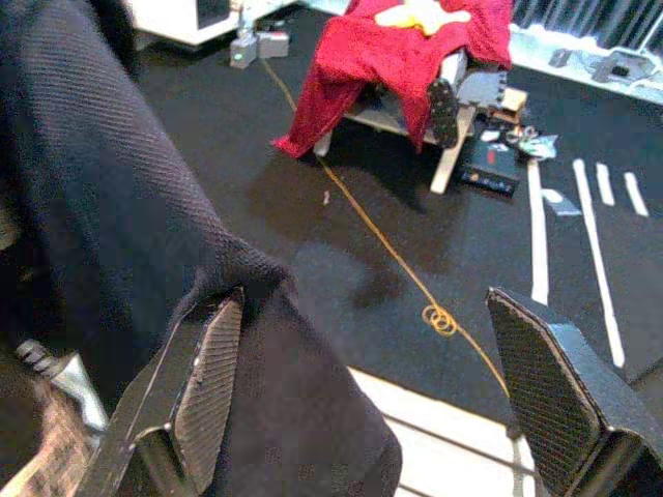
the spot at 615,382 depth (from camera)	7.2 cm.
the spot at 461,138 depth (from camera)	128.2 cm.
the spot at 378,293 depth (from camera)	108.9 cm.
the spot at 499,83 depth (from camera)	116.3 cm.
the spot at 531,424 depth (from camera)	8.8 cm.
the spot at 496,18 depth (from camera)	134.8 cm.
